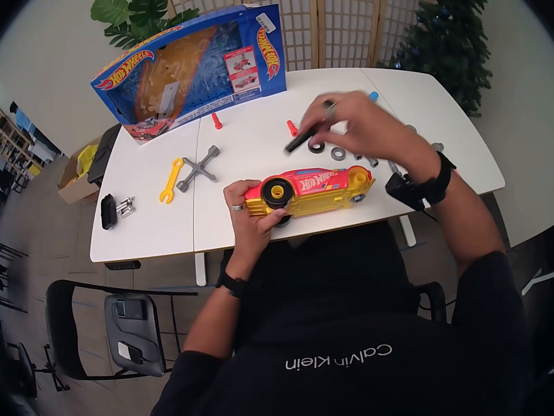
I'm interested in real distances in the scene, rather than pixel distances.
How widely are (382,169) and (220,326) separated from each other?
0.479m

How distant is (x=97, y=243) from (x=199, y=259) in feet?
2.414

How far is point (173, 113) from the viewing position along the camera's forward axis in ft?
1.995

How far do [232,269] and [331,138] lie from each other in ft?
0.916

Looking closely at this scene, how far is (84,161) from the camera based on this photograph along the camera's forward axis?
1157 millimetres

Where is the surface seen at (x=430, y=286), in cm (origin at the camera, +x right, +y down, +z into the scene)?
(38.0, 19.1, 39.7)

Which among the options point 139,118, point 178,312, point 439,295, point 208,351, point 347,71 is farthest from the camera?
point 178,312

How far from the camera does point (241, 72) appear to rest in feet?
1.638

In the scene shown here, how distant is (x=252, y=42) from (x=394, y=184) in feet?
1.576

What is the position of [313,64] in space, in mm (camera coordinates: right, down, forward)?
(239, -932, 1145)

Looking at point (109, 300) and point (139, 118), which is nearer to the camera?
point (139, 118)

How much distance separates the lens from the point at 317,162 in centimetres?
49.4

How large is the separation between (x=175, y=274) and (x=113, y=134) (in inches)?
41.75

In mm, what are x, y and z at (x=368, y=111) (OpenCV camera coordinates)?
(100, -106, 199)

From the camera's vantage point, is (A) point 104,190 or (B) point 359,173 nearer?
(B) point 359,173

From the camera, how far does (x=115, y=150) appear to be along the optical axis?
23.92 inches

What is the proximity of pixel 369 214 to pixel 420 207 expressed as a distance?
0.167 metres

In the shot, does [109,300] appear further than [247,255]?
Yes

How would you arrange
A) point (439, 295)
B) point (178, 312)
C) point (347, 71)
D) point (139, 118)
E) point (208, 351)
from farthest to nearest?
point (178, 312)
point (347, 71)
point (139, 118)
point (439, 295)
point (208, 351)

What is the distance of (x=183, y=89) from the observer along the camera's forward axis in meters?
0.541

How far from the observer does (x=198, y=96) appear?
0.596m

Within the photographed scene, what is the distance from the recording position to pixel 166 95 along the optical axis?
1.637 feet

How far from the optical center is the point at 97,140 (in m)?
1.189
